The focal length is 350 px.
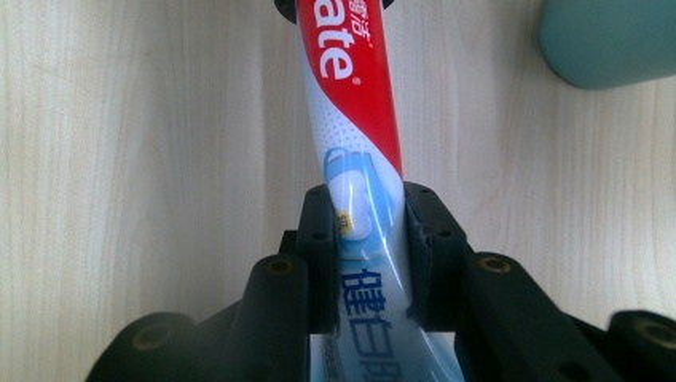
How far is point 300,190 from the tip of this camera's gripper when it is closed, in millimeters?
71

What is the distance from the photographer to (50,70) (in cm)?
16.3

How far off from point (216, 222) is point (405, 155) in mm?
103

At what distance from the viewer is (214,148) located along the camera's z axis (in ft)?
0.565

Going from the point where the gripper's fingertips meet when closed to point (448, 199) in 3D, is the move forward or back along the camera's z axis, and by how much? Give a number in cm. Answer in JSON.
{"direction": "forward", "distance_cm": 7.4}

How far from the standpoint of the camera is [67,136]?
164mm

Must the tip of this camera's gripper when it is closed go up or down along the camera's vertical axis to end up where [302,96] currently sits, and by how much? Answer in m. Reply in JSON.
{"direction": "up", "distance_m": 0.057}

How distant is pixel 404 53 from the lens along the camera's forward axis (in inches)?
7.28

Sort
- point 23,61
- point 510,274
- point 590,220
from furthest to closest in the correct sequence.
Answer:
1. point 590,220
2. point 23,61
3. point 510,274

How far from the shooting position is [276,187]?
176 millimetres

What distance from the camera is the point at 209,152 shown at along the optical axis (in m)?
0.172

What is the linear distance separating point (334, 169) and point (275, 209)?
9.5 centimetres

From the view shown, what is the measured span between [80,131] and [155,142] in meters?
0.035

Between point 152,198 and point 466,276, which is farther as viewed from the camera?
point 152,198

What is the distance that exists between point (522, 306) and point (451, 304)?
0.071ft

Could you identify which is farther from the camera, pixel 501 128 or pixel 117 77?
pixel 501 128

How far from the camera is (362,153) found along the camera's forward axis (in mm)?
85

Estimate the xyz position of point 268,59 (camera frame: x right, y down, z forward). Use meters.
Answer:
(-0.035, -0.068, 0.176)

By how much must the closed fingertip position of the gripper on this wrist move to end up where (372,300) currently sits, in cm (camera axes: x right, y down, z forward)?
(0.0, 1.8, -2.9)

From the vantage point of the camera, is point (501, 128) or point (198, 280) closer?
point (198, 280)

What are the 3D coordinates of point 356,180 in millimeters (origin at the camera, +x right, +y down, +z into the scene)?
(5, -3, 85)

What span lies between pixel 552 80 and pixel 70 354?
11.32 inches

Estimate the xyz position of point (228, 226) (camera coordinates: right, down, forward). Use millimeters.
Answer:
(-54, 17, 173)

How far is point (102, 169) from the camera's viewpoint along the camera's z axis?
166 mm

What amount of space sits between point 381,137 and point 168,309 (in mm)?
144

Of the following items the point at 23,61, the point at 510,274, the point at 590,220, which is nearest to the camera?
the point at 510,274

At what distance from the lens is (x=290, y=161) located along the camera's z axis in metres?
0.177
